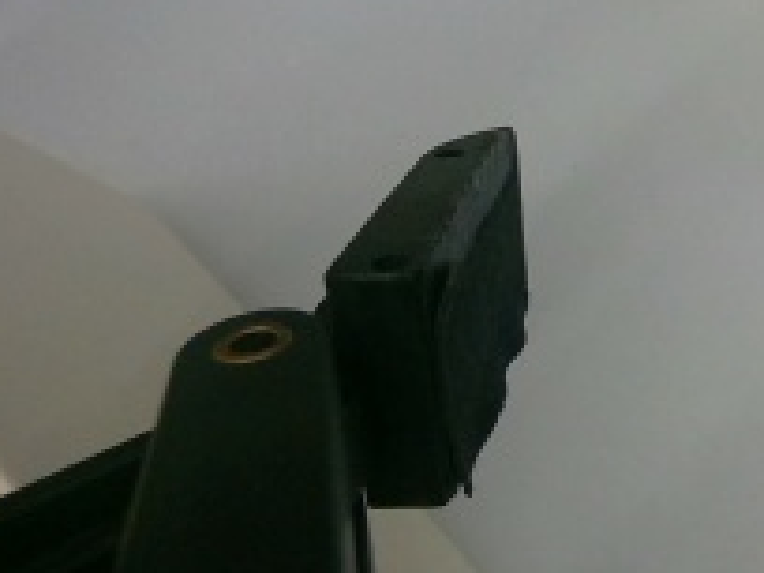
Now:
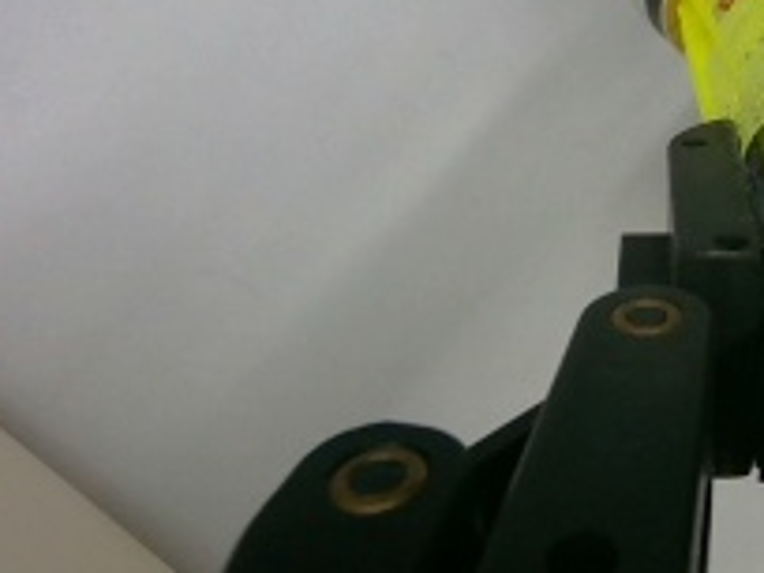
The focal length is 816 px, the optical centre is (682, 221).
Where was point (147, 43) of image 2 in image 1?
[446, 73]
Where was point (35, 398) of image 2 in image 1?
hidden
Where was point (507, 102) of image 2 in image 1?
[732, 154]
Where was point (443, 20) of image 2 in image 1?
[686, 82]
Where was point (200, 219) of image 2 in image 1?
hidden
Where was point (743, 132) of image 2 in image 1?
moved
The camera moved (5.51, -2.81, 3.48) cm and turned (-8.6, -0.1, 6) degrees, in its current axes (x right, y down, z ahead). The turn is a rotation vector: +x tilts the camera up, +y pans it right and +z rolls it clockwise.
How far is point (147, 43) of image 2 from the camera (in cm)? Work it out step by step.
Match in image 1: (446, 73)
Lens distortion: small
With the camera's turn undone = (446, 73) rotated by (8.6, 0.1, -6) degrees = (417, -31)
Shift in x = 417 − 147 = 270 px
Pixels from centre = 417 − 682 = -265 px
Depth = (focal length × move right − pixels from centre × move ahead) ÷ shift = (816 × 5.51 − (-265) × 3.48) ÷ 270 = (4496.16 − (-922.2)) ÷ 270 = 5418.36 ÷ 270 = 20.1 cm
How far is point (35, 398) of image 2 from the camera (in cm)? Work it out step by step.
Match in image 1: hidden, so can't triangulate
Depth by eye ≈ 19.0 cm
